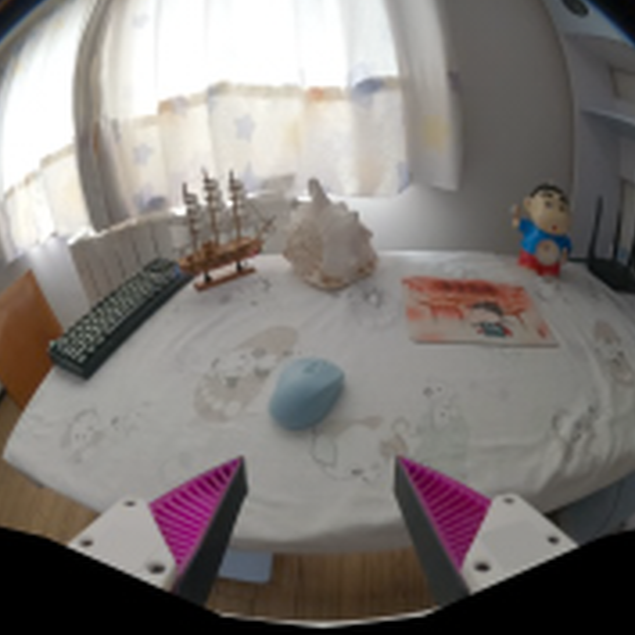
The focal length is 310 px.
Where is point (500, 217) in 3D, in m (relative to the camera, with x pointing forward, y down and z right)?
(0.820, -0.325, 0.563)

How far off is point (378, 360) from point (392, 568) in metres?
0.820

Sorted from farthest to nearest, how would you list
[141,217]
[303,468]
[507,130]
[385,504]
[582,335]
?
[141,217] > [507,130] > [582,335] > [303,468] > [385,504]

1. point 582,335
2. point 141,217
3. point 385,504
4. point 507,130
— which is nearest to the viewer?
point 385,504

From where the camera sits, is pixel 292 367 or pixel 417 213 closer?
pixel 292 367

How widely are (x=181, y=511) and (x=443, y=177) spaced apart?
0.878 meters

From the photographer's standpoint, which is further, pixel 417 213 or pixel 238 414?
pixel 417 213

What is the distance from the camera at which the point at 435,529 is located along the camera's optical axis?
0.080 meters

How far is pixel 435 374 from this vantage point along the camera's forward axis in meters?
0.373

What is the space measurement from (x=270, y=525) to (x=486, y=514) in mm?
211

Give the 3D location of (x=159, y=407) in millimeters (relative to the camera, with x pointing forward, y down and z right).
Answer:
(348, 109, -199)

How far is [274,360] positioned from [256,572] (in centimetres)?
71.6

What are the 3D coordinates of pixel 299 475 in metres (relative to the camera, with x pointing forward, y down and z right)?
(0.272, 0.150, -0.018)

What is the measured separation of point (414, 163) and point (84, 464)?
96.0 cm

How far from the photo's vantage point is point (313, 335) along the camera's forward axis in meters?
0.455

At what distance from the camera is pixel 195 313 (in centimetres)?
52.4

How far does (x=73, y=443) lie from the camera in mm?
288

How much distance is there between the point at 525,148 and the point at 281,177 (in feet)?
2.447

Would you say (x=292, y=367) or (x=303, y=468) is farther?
(x=292, y=367)

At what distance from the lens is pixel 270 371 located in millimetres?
397

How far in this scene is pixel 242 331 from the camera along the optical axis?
47.2 centimetres

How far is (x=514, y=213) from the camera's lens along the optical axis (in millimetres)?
582

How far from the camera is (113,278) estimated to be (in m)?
0.922
